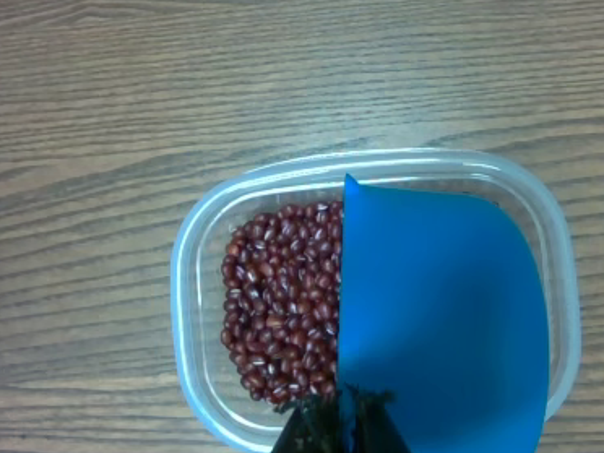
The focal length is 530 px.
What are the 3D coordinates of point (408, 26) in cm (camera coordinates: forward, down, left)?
(28.0, -10.8, -5.8)

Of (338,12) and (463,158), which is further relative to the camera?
(338,12)

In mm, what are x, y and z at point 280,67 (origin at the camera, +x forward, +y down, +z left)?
(289, -86, 11)

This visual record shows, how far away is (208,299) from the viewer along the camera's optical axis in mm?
228

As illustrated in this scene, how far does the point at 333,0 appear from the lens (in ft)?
0.940

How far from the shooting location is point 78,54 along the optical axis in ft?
1.006

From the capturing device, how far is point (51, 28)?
1.017 feet

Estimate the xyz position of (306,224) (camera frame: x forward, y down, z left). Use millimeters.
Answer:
(231, -1, -2)

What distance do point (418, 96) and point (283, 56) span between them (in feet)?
0.251

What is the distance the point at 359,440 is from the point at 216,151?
0.235m

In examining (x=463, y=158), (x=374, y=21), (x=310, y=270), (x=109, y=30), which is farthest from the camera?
(x=109, y=30)

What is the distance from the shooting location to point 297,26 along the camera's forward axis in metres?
0.289

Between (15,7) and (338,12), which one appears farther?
(15,7)

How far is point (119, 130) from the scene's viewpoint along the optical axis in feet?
0.987

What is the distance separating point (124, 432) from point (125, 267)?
0.089 m

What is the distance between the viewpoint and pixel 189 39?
11.72 inches

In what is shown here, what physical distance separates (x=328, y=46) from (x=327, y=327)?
15.3 cm

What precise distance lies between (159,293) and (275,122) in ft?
0.365

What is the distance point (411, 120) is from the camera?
0.908 feet

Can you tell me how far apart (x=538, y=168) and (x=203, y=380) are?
0.194 metres

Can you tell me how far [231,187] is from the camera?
8.38 inches

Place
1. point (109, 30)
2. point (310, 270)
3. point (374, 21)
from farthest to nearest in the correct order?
point (109, 30) → point (374, 21) → point (310, 270)

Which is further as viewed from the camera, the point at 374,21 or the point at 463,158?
the point at 374,21
